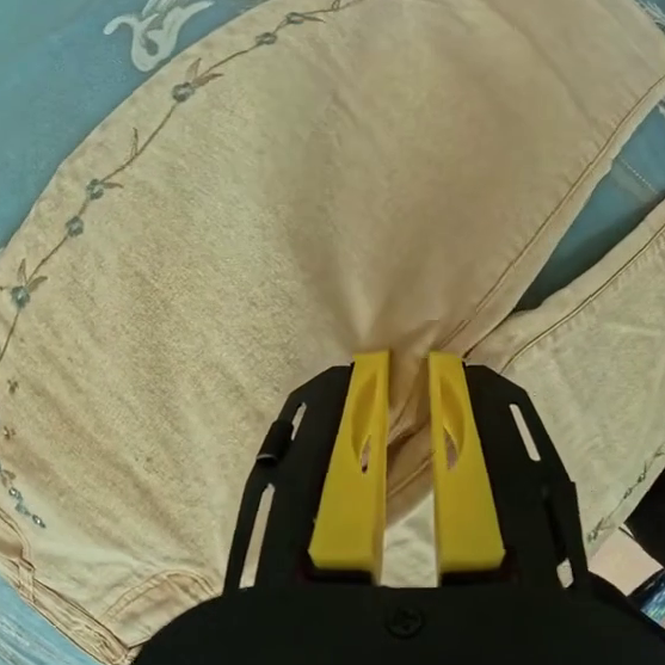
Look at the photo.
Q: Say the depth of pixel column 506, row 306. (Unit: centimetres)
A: 21.7
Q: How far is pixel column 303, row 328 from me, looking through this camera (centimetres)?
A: 21.5
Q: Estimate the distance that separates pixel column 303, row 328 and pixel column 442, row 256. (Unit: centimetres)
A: 10.5
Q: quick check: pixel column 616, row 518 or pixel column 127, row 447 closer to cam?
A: pixel column 127, row 447
